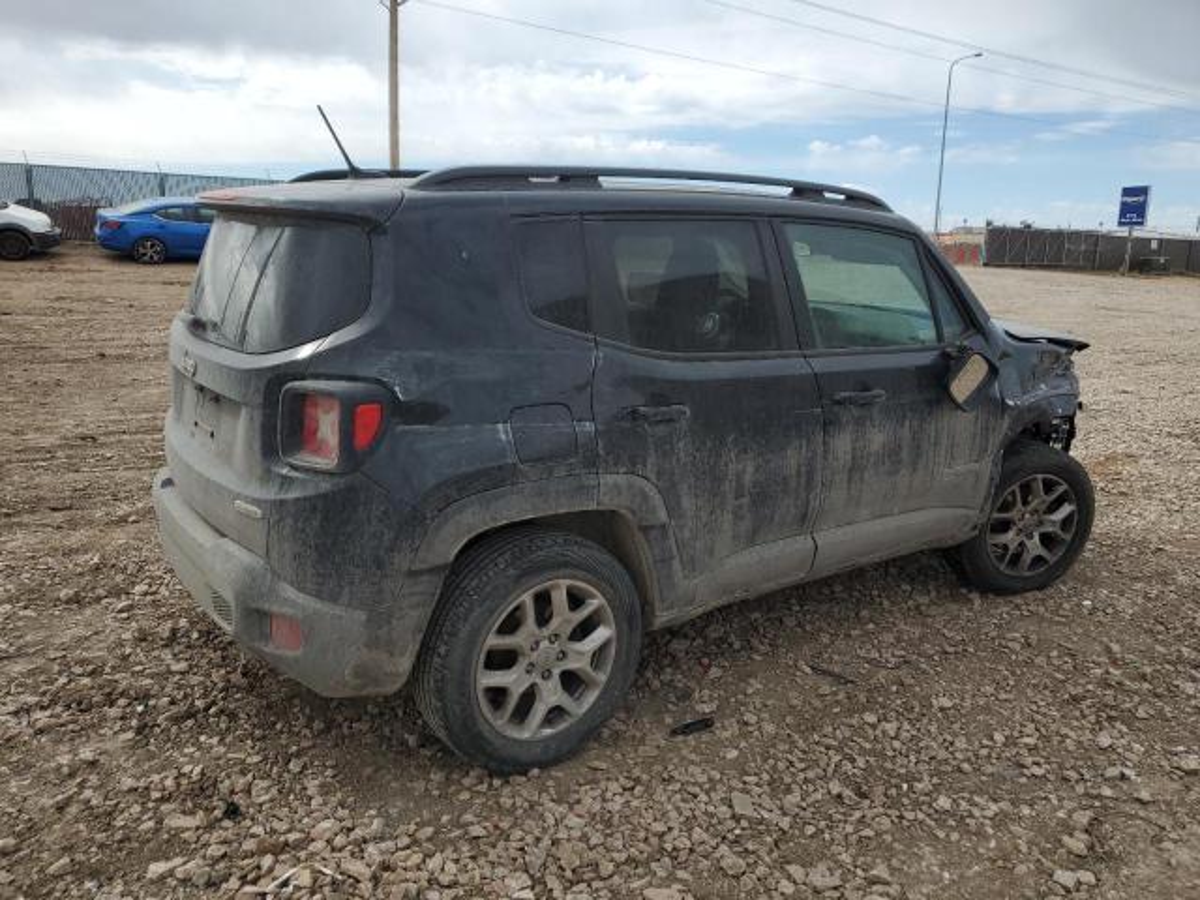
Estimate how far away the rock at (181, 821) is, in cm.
276.6
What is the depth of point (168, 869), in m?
2.58
